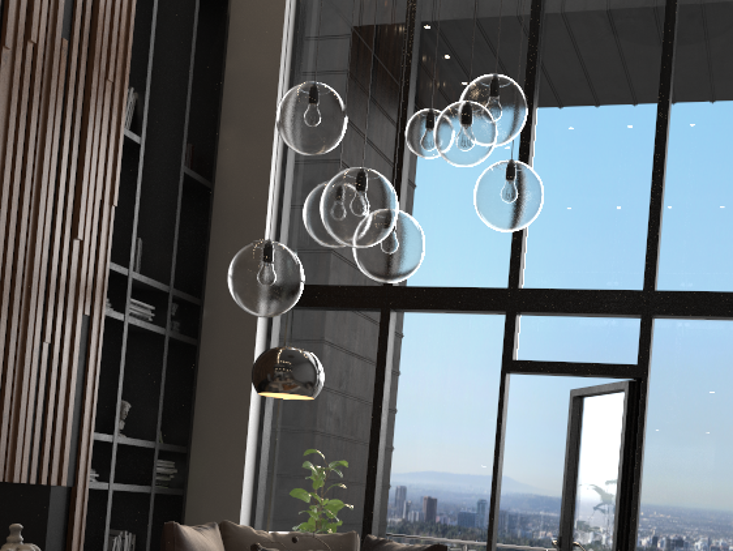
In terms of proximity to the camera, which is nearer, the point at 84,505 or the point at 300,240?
the point at 84,505

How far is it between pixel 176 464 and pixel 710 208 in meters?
3.87

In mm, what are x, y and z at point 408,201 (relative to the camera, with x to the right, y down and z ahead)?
(288, -487, 7953)

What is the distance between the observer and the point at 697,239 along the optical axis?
725cm

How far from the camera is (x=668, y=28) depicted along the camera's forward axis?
7.50m

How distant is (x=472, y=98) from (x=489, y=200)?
366 mm

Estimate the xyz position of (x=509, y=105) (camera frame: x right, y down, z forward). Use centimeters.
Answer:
(44, -52, 368)

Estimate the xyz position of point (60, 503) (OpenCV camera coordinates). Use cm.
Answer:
(-168, 124, 614)

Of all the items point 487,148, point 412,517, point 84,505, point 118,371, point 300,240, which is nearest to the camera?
point 487,148

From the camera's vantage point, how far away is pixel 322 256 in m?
8.08

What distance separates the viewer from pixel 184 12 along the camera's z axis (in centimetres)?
795

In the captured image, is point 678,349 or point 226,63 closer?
point 678,349

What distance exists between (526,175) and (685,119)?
12.8 feet

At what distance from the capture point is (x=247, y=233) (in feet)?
26.3

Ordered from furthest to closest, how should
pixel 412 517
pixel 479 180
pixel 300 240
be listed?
pixel 300 240 > pixel 412 517 > pixel 479 180

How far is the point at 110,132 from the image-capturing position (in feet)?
21.8

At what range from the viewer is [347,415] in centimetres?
777

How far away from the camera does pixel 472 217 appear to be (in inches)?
306

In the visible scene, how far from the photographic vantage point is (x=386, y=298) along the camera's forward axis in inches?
305

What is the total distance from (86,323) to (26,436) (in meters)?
0.82

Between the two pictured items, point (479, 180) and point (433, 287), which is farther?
point (433, 287)

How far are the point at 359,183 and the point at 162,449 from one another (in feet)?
14.8

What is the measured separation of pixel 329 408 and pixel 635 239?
2.30 meters
